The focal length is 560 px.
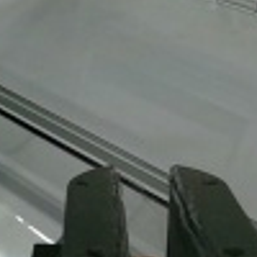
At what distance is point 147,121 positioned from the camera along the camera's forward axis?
0.717 feet

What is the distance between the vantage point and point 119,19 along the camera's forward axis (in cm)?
26.3

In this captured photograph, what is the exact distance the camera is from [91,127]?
0.221 m

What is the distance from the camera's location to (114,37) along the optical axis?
0.255m

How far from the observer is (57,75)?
0.802 feet

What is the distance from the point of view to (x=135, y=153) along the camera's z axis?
208 millimetres

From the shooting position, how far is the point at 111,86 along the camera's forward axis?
23.5cm

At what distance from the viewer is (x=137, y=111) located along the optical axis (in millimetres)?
223

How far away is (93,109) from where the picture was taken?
228 mm
